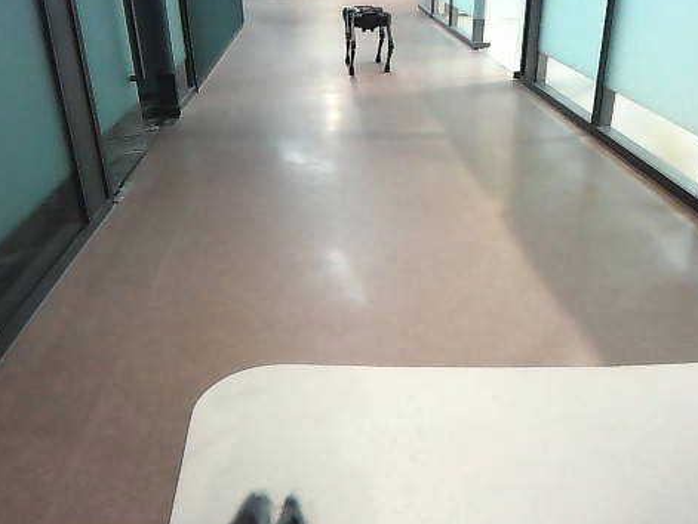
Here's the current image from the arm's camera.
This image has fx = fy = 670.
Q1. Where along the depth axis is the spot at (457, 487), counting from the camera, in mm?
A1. 331 mm

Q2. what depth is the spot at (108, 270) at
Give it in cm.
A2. 210.4 cm

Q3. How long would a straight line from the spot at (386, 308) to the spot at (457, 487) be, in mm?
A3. 1539 mm

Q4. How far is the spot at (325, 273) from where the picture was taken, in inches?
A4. 81.2 in

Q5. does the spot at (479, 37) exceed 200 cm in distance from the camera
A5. yes

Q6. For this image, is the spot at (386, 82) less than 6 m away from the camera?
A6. yes

